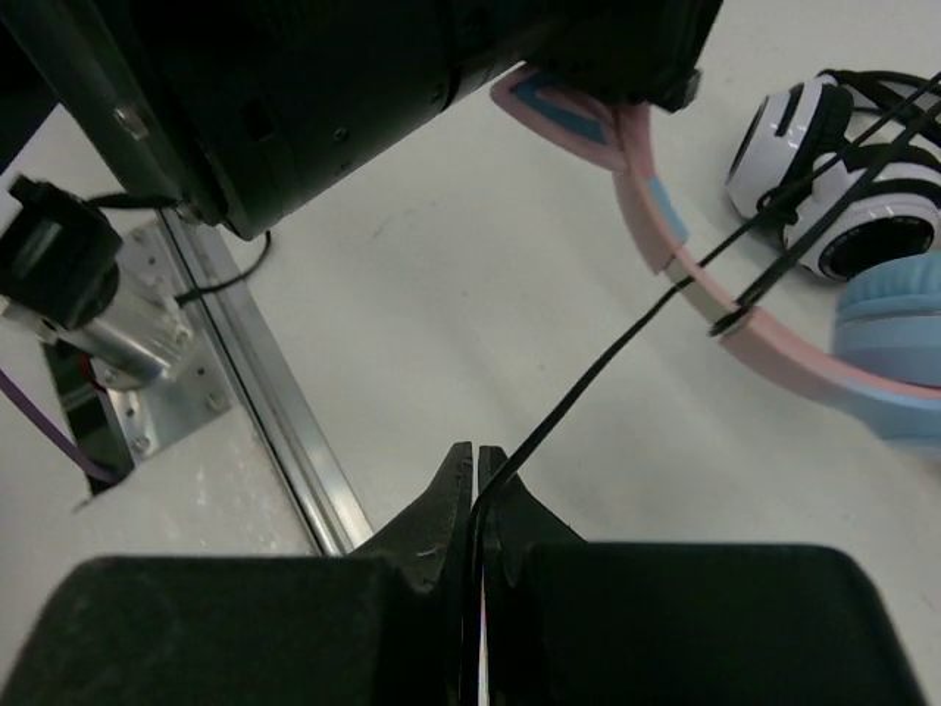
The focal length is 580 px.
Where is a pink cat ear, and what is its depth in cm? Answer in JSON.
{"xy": [556, 111], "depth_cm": 15.9}
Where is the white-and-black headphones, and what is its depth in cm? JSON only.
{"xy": [799, 125], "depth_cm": 36.9}
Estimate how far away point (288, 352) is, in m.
0.450
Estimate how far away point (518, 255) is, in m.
0.461
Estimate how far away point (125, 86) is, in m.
0.080
